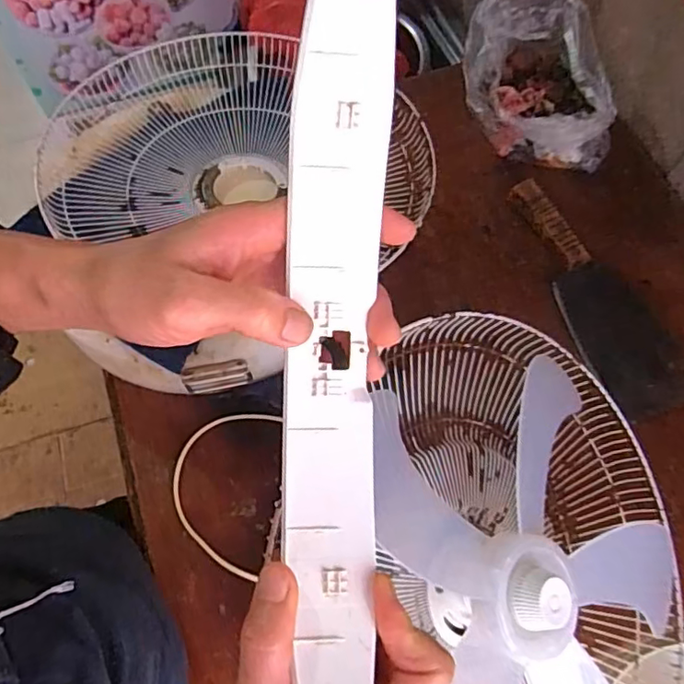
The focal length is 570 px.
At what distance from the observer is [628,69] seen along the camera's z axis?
2.734ft

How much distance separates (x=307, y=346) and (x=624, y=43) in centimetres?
80.0

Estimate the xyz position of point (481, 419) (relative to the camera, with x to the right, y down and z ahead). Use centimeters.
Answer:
(12.8, 7.1, 52.9)

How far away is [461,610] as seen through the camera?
1.513ft

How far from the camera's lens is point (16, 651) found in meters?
0.351

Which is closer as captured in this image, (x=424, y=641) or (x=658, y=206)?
(x=424, y=641)

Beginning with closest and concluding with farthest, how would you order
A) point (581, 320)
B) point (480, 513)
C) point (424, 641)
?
1. point (424, 641)
2. point (480, 513)
3. point (581, 320)

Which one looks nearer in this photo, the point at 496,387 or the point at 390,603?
the point at 390,603

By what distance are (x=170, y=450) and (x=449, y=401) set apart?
336 millimetres

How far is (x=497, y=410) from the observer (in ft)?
1.769

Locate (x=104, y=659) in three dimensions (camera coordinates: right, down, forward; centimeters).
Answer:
(-16.6, 22.2, 39.5)

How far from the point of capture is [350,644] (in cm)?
25.7

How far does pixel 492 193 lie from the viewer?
0.793 metres

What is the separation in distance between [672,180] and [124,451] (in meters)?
0.808

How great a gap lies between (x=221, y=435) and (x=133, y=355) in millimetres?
137

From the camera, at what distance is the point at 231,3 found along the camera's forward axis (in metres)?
1.249

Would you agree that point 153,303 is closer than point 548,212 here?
Yes

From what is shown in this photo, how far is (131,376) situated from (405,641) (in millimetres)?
499

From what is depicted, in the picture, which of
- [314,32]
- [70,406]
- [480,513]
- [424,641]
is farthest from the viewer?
[70,406]

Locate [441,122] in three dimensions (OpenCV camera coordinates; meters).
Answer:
(0.148, -0.327, 0.852)

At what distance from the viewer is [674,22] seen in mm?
738

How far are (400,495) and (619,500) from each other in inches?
10.43

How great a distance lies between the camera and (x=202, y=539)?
24.14 inches
